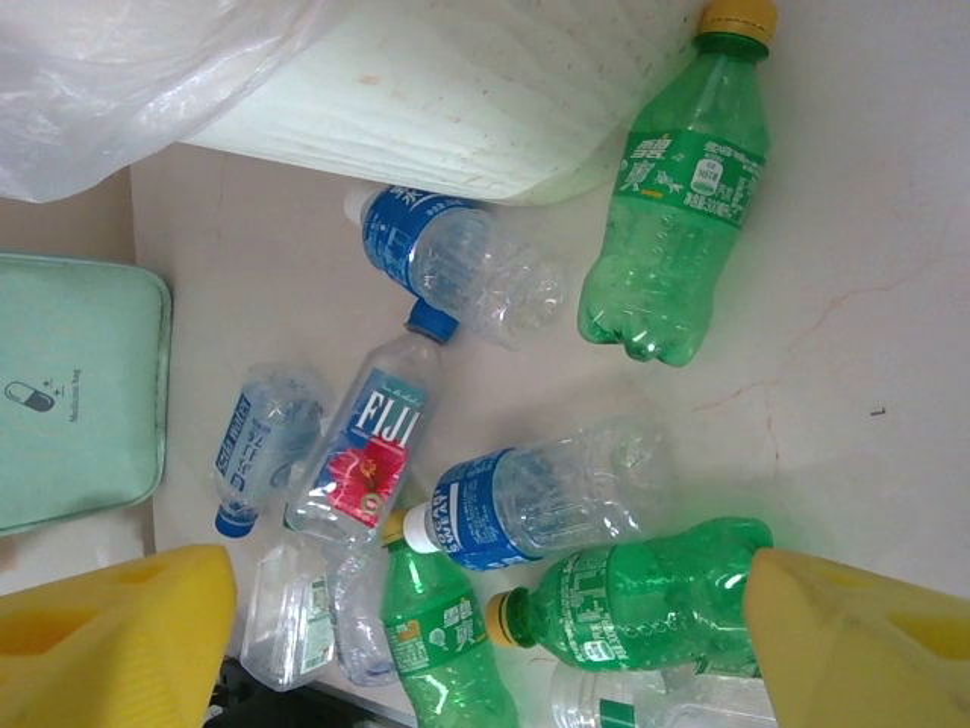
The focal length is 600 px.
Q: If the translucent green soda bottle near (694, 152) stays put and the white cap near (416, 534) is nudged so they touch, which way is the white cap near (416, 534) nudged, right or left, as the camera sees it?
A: Right.
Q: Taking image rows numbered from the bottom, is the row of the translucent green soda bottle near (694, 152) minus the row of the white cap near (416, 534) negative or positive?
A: Positive.
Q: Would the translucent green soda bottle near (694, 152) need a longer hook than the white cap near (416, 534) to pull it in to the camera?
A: No.
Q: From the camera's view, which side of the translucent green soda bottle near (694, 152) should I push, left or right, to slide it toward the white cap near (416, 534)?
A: Right.
